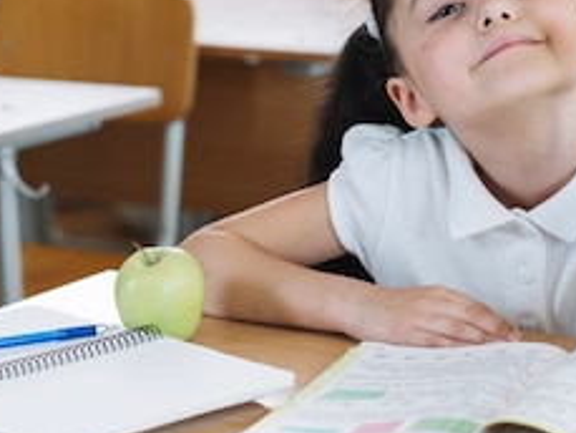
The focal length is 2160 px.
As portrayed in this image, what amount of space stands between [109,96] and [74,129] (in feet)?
0.37

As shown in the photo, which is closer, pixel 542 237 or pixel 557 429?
pixel 557 429

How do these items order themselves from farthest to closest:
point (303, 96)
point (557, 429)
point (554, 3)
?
point (303, 96), point (554, 3), point (557, 429)

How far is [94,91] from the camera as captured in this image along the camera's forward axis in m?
3.09

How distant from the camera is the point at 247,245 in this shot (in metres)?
1.90

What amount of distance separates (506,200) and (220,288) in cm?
26

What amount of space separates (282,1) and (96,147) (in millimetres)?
453

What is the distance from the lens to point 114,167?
150 inches

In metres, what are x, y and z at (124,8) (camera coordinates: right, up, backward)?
(-0.26, 0.33, -3.49)

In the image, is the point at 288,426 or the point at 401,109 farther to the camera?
the point at 401,109

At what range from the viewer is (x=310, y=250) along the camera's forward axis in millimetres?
1954

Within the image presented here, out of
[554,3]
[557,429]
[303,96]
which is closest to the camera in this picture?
[557,429]

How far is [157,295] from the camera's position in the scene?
172 cm

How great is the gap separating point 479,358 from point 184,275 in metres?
0.26

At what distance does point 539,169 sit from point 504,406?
419 millimetres

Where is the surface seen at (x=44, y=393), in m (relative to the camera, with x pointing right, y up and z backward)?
(-0.17, -0.13, -1.56)

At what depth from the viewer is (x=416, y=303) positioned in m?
1.73

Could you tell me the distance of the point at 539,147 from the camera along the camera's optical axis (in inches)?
71.6

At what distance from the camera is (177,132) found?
11.4 ft

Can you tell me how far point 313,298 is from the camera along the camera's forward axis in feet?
5.87

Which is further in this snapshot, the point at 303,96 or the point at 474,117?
the point at 303,96

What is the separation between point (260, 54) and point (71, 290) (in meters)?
1.60

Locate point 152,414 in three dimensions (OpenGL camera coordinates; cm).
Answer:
(-9, -14, -151)
